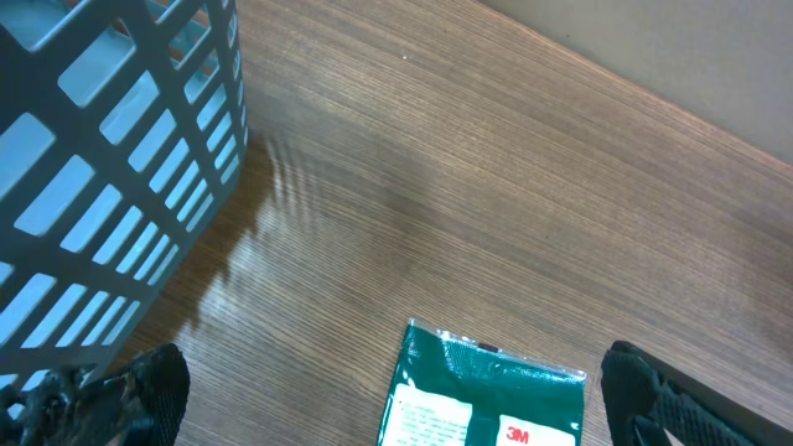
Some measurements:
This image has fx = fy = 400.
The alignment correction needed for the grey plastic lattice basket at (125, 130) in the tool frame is 0.098 metres left and 0.039 metres up.
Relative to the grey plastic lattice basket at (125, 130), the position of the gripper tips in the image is lower.
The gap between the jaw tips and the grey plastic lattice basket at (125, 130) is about 0.128 metres.
